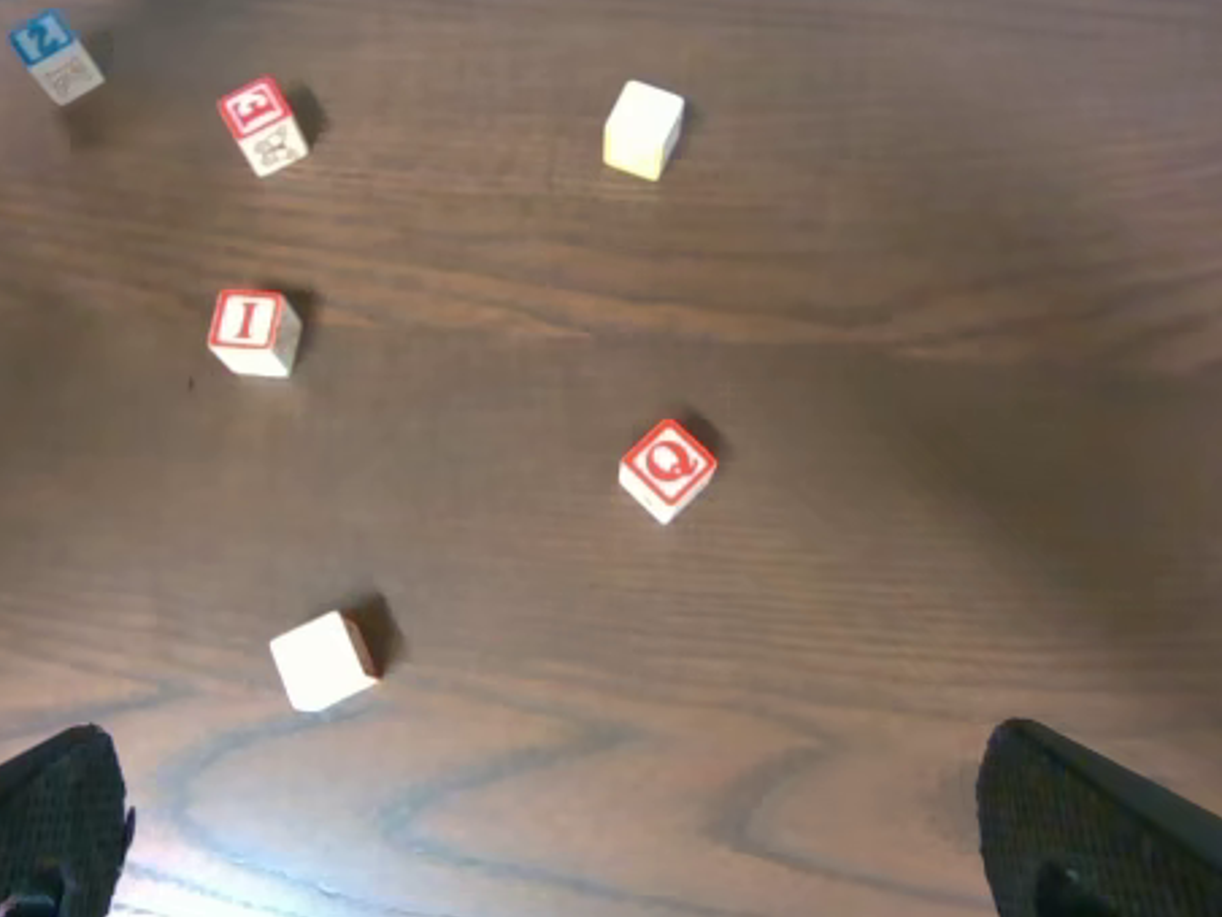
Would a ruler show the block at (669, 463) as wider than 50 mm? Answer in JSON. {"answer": false}
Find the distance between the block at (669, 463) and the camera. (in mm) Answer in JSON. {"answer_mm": 373}
